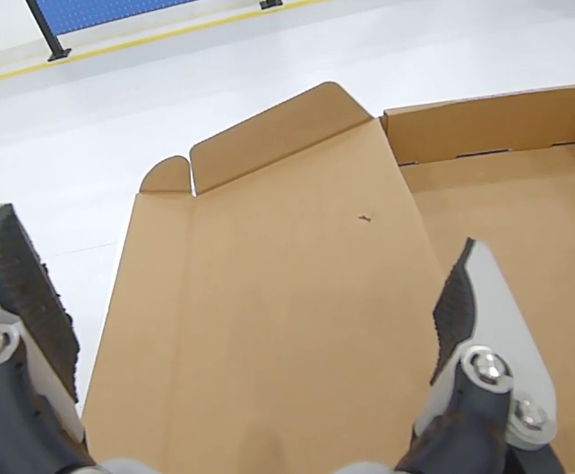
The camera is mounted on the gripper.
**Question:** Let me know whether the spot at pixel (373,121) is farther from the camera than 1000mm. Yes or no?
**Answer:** no

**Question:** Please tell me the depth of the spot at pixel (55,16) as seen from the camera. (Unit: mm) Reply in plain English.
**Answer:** The spot at pixel (55,16) lies at roughly 2081mm from the camera.

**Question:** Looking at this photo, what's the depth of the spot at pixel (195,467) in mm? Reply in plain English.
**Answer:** Judging by eye, the spot at pixel (195,467) is 250mm from the camera.

